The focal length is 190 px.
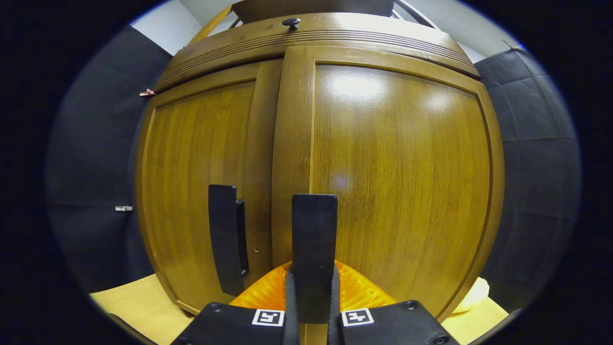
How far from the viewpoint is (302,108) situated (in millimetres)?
169

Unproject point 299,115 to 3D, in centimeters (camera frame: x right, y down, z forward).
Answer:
(-0.7, -6.4, 16.9)

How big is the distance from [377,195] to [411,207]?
0.132ft

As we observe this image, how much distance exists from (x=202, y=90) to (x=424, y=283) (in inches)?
16.79

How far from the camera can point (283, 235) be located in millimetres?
158

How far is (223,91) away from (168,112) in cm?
12.3

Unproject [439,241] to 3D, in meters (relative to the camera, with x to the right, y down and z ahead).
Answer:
(0.150, 0.087, 0.151)

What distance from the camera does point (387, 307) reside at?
60 millimetres

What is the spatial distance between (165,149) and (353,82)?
0.29m

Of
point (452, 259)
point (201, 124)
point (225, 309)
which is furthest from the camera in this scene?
point (201, 124)

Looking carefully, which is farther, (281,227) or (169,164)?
(169,164)

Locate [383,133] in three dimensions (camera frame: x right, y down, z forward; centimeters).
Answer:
(7.5, -4.5, 16.5)

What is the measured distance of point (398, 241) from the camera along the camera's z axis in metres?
0.16

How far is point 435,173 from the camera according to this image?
157 millimetres

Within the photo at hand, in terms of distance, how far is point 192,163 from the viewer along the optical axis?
0.21m

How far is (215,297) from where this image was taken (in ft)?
0.65

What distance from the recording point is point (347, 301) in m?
0.08

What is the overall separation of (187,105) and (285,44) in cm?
17.7

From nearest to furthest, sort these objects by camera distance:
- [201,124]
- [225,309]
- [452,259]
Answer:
[225,309] < [452,259] < [201,124]

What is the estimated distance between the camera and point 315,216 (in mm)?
119

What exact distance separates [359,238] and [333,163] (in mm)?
89

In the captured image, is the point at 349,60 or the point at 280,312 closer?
the point at 280,312
